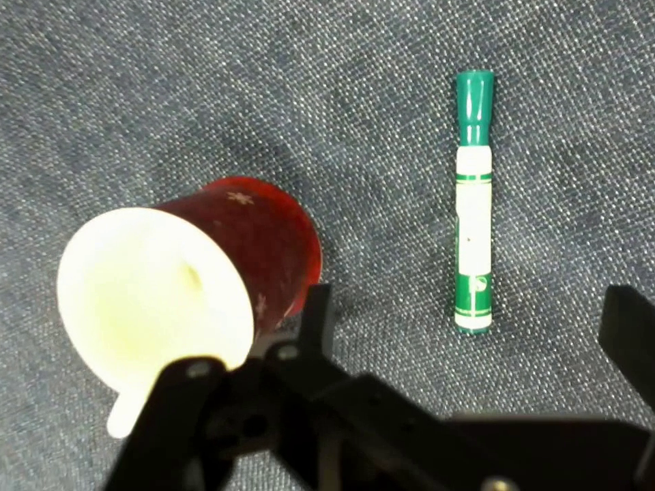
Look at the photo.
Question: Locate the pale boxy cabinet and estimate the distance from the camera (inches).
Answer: This photo doesn't show any pale boxy cabinet.

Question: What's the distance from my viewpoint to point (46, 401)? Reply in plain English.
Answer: Close to 15.0 inches.

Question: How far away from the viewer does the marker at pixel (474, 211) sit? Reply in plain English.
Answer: About 9.6 inches from the camera.

